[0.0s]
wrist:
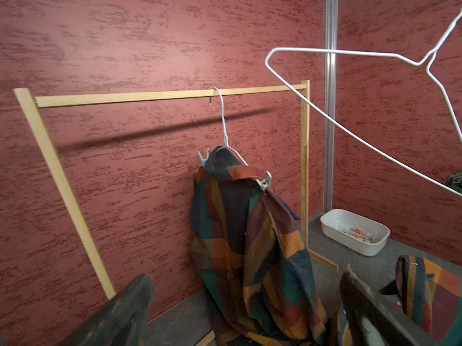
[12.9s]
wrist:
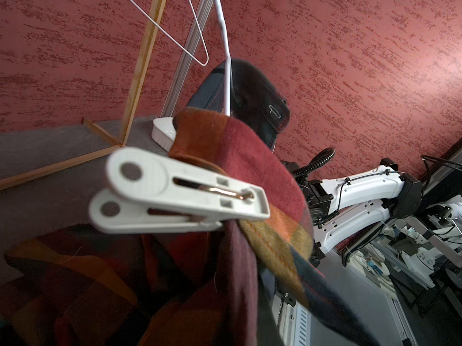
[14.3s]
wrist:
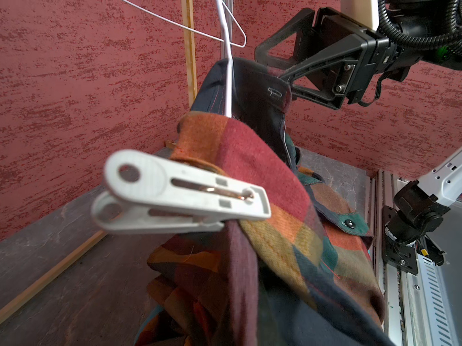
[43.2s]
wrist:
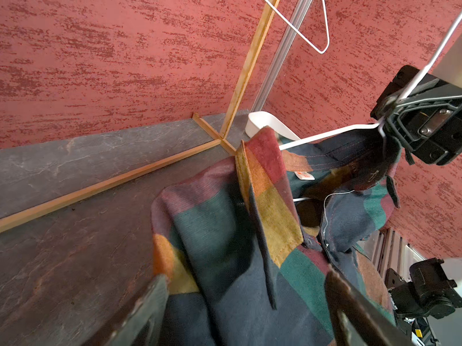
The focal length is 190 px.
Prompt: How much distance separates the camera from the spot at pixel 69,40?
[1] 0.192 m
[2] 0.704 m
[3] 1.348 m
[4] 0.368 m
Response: [4]

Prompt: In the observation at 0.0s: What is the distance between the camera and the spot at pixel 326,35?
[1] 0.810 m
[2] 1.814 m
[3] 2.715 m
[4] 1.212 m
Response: [1]

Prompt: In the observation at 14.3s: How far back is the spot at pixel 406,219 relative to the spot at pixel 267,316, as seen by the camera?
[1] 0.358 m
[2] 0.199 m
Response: [1]

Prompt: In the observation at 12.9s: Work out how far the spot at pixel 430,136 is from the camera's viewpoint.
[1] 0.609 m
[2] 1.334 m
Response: [1]

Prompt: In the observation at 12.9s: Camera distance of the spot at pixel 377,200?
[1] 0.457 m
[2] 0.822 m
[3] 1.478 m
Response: [1]

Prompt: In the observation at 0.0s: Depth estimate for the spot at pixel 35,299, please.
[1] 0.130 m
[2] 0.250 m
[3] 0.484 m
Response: [3]

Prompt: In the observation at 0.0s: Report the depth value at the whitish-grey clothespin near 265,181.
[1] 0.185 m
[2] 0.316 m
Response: [2]

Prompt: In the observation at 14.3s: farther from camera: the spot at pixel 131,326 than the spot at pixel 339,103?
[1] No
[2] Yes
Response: [2]

